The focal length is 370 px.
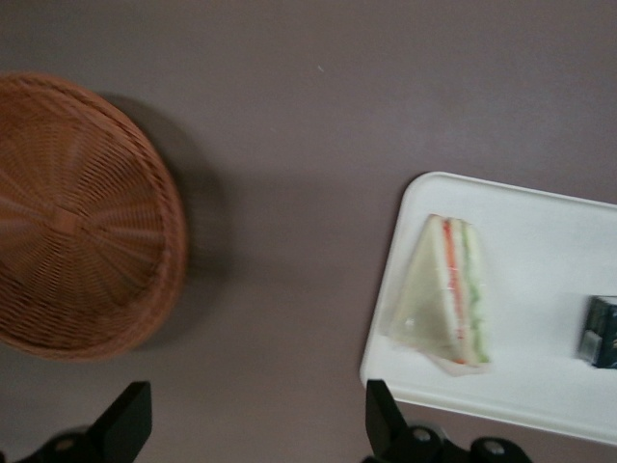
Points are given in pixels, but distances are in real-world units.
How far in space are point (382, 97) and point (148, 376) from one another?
0.42 meters

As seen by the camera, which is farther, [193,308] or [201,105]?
[193,308]

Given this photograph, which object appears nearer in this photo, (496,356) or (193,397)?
(496,356)

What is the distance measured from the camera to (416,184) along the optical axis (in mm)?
387

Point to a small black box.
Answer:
[604,331]

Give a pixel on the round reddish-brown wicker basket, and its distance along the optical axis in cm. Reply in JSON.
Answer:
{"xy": [77, 211], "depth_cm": 41.4}

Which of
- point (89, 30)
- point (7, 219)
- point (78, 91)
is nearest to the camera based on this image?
point (78, 91)

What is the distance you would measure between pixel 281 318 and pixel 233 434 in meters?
0.17

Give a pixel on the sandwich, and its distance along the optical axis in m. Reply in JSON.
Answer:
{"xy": [448, 304], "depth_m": 0.408}

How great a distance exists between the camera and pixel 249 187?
1.323 feet

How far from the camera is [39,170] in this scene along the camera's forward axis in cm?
40.7

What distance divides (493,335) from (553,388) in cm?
9.6

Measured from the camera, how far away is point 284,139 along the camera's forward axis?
1.280 feet

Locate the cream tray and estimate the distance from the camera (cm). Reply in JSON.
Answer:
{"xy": [540, 241], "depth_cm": 39.0}

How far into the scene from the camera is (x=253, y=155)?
0.40 meters

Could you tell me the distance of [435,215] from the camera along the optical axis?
39.1 centimetres

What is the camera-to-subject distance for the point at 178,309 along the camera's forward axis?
0.44 metres

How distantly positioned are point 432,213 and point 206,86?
26.9 cm

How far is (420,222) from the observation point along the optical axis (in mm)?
395

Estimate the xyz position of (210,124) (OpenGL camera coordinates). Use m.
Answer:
(-0.106, 0.117, -0.393)

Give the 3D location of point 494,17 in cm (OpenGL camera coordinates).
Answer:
(17.3, 20.7, -35.1)
